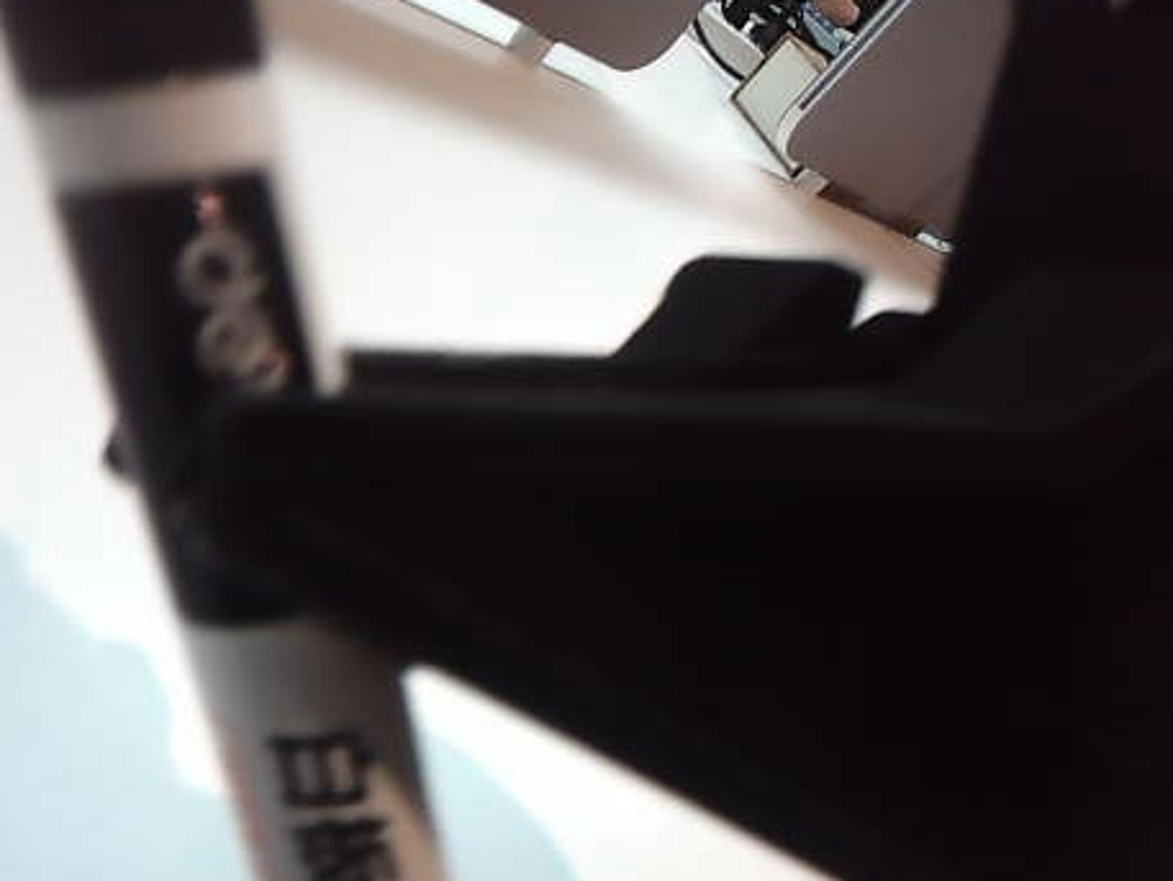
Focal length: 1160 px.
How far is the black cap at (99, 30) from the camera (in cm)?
6.0
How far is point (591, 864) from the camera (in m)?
0.306
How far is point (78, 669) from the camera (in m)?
0.241
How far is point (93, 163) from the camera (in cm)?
6.5
